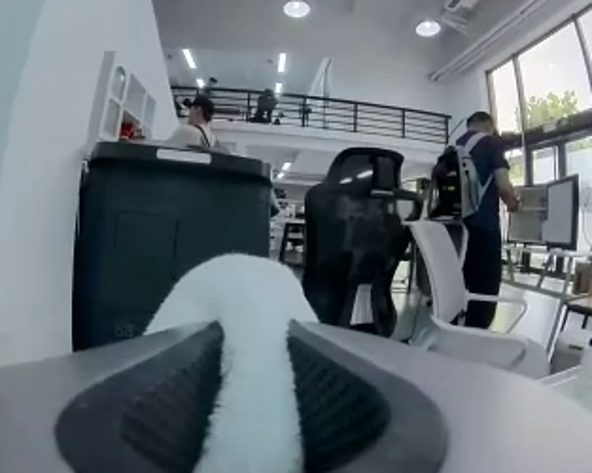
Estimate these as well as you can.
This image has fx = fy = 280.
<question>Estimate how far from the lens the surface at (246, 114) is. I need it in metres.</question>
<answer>5.838 m, roughly.</answer>
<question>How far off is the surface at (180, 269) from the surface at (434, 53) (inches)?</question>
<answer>roughly 300.7 in</answer>
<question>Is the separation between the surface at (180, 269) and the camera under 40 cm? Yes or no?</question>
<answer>No</answer>
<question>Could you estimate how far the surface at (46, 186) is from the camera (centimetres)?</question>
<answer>Its depth is about 44.3 cm.</answer>
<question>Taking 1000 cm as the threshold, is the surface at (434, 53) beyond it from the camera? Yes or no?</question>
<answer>No</answer>
